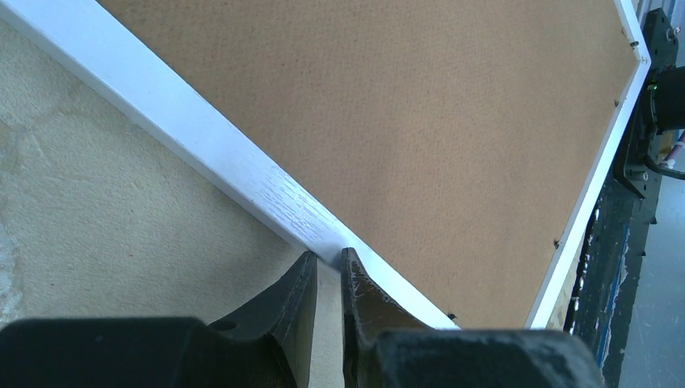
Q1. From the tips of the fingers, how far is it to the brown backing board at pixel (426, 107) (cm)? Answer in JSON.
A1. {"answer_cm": 10.4}

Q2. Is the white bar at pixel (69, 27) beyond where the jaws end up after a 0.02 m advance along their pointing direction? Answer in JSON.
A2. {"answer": true}

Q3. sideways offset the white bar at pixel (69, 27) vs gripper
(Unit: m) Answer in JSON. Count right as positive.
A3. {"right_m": -0.081}

